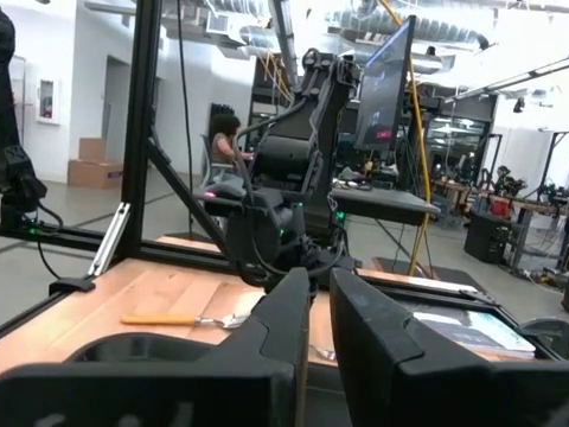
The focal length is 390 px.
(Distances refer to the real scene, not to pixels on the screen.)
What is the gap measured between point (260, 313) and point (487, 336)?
0.654 m

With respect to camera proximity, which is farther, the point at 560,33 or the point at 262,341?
the point at 560,33

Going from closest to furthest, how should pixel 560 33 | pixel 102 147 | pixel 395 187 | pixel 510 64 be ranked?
pixel 395 187, pixel 560 33, pixel 510 64, pixel 102 147

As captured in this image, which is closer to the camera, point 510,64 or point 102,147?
point 510,64

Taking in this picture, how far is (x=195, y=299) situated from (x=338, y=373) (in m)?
0.266

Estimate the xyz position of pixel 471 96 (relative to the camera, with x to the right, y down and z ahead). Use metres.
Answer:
(2.309, -1.444, 4.699)

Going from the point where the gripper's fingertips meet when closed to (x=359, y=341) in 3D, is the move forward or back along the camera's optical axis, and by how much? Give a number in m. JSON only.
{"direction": "back", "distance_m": 0.031}

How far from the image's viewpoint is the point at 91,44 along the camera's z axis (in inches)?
191.78

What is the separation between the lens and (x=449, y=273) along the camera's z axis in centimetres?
337.8

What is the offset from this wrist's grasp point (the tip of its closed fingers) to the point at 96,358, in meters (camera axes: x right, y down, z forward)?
(-0.214, 0.137, 0.302)

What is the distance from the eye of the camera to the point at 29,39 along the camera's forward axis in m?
4.566

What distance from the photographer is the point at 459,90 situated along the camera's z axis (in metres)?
4.765

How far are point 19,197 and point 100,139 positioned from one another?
483.5 cm

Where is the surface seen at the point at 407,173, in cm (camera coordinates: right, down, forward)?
(47.6, -15.4, 148.3)

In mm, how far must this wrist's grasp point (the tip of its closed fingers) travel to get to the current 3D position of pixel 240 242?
309

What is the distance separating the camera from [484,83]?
4625 mm

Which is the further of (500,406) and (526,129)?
(526,129)

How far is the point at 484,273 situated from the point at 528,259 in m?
0.525

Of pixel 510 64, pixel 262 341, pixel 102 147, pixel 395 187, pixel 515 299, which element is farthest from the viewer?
pixel 102 147

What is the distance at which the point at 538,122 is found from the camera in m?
4.596

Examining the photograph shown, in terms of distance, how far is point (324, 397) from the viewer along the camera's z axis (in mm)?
414

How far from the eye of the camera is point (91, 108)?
504.6 cm

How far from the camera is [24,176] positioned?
73.4 cm

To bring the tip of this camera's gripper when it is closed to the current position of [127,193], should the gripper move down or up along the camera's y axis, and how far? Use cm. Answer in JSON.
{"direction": "up", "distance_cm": 5.5}

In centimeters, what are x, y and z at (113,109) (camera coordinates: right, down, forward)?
(-238.8, -144.7, 535.3)

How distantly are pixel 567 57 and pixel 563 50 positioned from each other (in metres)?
0.143

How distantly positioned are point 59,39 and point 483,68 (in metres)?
5.109
